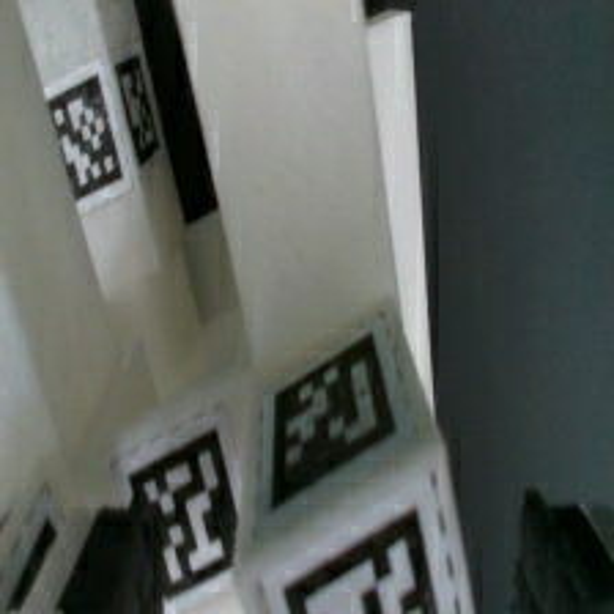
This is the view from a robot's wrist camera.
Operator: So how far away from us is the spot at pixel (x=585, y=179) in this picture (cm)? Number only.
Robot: 18.4
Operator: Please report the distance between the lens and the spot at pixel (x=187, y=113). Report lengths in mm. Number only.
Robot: 170
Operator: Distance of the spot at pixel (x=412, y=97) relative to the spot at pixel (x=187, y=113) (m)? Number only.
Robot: 0.086
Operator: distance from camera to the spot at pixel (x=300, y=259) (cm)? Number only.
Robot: 7.6
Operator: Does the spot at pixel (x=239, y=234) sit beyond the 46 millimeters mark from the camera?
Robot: Yes.
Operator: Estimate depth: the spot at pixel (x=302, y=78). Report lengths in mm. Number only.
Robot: 70
